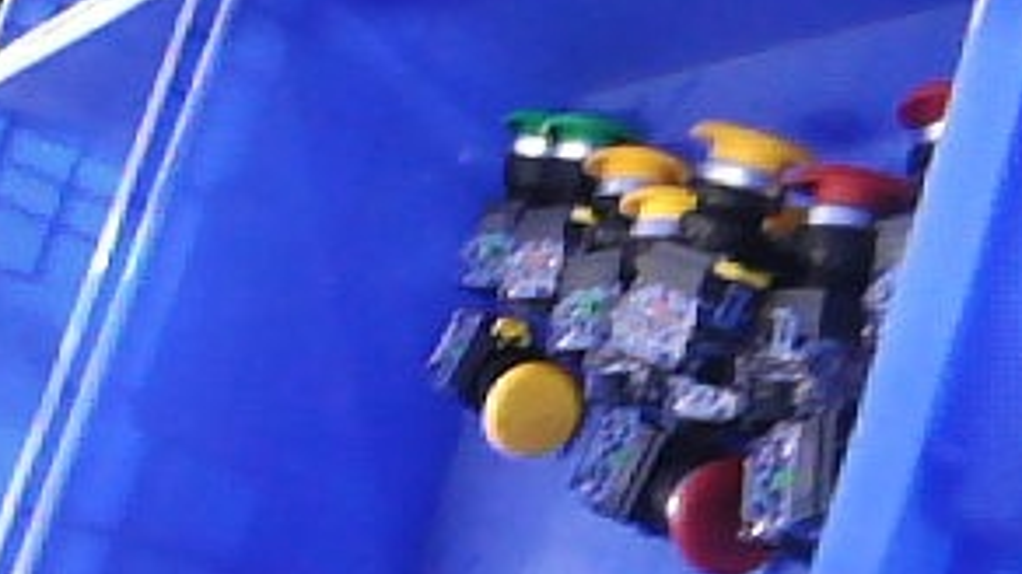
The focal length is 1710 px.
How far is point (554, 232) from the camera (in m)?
0.66
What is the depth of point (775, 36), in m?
0.60
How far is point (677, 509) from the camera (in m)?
0.53
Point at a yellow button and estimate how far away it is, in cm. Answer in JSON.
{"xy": [530, 418], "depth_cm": 63.4}
